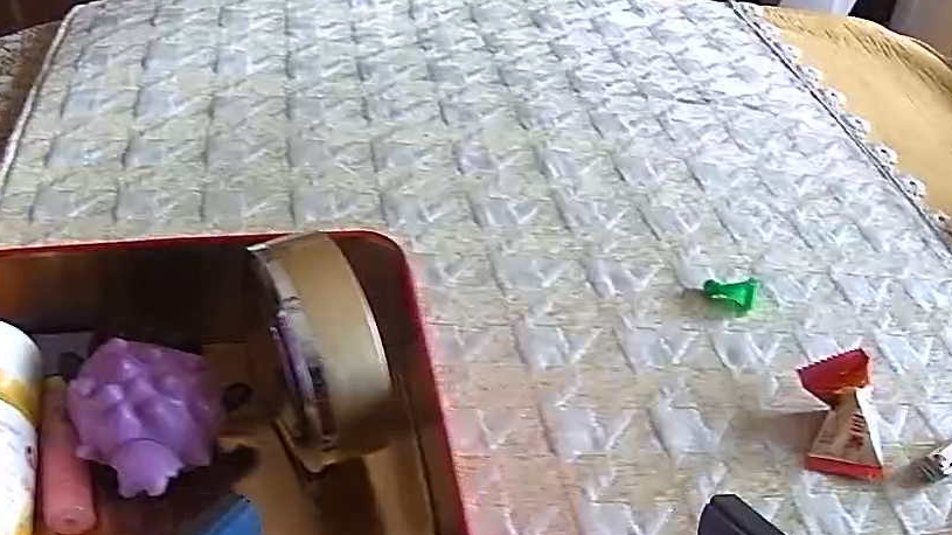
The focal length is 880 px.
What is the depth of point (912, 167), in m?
0.521
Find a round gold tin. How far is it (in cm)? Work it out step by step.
Location: (333, 328)
Endpoints: (303, 235), (350, 447)
Apparent size = sqrt((350 - 303)^2 + (447 - 235)^2) = 217 px
Physical size ≈ 6.5 cm
Distance = focal length * physical size / apparent size = 880 * 6.5 / 217 = 26.4 cm
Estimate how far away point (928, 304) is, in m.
0.414
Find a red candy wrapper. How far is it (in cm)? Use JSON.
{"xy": [839, 416], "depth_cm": 32.8}
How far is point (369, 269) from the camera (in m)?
0.305
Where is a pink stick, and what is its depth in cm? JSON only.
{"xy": [64, 466], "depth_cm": 25.9}
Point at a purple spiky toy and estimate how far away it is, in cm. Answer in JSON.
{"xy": [146, 411], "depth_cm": 25.0}
